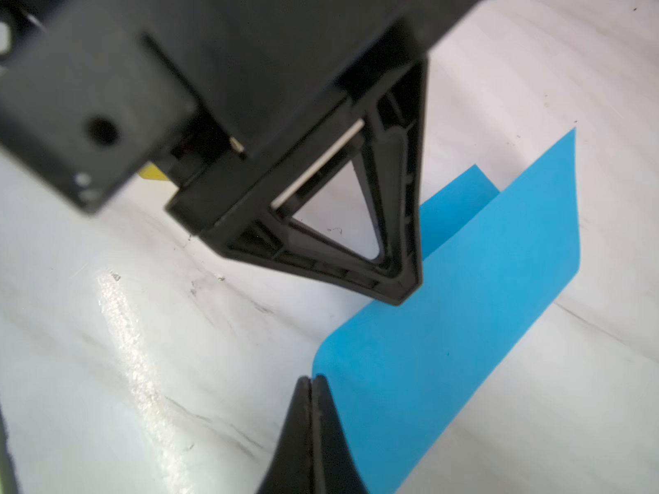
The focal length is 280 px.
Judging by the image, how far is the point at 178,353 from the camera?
14.4 centimetres

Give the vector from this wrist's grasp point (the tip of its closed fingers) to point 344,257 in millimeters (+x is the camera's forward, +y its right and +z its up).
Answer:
(-11, 13, 43)

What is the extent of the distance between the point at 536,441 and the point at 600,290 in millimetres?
111

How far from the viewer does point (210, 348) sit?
0.148m

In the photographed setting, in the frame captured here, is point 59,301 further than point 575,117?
No

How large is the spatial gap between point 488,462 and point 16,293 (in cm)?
26.7

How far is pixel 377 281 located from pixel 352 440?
0.223ft

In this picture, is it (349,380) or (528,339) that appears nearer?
(349,380)

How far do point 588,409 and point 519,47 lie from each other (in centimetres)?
29.3

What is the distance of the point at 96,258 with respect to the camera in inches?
5.81

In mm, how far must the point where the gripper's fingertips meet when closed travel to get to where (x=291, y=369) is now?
61

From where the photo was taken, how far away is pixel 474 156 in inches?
8.82

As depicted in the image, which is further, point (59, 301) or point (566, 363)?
point (566, 363)

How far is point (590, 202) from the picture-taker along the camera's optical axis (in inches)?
9.22

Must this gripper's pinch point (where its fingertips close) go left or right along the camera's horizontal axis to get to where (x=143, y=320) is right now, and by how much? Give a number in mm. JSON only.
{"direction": "left", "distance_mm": 93}

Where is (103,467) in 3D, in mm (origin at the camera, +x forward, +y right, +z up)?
(125, -105, -96)

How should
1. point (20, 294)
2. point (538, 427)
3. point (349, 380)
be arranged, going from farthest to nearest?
point (538, 427), point (20, 294), point (349, 380)

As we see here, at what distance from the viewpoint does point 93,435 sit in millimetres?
127

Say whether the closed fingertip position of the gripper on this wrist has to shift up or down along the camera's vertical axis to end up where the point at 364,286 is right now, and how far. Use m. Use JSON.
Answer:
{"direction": "up", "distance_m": 0.034}

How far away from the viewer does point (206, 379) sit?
0.471ft

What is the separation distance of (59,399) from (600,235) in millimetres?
359

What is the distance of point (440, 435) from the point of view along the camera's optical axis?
16.0cm

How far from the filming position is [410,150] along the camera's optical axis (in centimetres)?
7.4

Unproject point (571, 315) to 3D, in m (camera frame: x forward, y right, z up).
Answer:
(0.200, 0.161, -0.042)

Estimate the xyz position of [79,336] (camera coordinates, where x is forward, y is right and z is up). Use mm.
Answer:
(136, -131, -44)

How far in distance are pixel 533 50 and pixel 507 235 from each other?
243mm

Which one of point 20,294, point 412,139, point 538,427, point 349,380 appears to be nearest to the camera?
point 412,139
